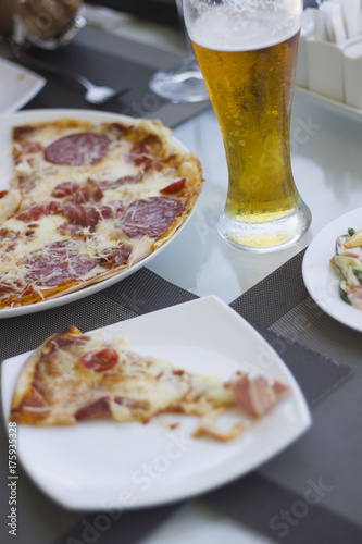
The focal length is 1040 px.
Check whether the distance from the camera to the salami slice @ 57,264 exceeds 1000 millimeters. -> No
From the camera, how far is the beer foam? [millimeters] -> 688
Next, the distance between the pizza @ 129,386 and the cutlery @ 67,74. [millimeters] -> 544
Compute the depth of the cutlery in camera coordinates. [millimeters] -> 1086
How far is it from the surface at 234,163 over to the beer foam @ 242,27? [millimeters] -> 105
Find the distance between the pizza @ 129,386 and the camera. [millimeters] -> 624
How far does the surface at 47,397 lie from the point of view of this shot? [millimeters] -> 627
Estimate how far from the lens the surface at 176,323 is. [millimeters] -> 664
